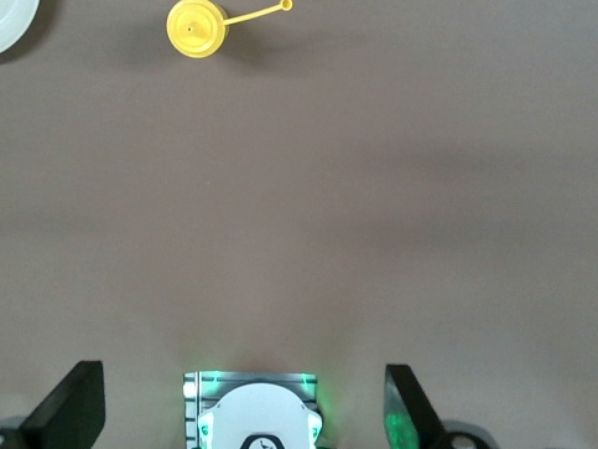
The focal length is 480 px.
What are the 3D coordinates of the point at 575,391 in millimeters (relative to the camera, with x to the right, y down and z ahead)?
(431, 260, 773)

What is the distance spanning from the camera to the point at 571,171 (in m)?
0.62

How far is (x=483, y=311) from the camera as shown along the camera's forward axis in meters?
0.70

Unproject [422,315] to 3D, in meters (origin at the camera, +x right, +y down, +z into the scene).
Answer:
(0.175, 0.128, 0.693)

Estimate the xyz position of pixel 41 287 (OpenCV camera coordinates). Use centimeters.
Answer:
(-34.4, 8.4, 62.8)

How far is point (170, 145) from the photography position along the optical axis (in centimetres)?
56.3

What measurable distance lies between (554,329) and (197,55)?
25.03 inches

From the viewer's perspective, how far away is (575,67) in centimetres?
56.1

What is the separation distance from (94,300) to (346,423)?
1.396ft

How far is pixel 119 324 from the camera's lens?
2.171 ft

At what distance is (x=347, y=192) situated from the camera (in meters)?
0.60

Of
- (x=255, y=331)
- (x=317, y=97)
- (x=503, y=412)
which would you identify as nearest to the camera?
(x=317, y=97)

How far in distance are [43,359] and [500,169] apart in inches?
26.54

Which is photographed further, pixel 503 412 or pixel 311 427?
pixel 503 412

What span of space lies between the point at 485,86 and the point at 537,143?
10.4 centimetres

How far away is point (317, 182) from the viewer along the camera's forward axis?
59.6cm

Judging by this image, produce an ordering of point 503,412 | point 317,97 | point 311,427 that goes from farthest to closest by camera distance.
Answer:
1. point 503,412
2. point 311,427
3. point 317,97

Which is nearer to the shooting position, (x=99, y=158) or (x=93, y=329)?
(x=99, y=158)

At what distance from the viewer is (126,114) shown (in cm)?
54.4

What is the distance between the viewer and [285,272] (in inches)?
25.46

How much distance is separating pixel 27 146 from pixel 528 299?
69.1 centimetres

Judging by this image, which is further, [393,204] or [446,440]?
[393,204]

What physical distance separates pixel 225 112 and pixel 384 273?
301mm
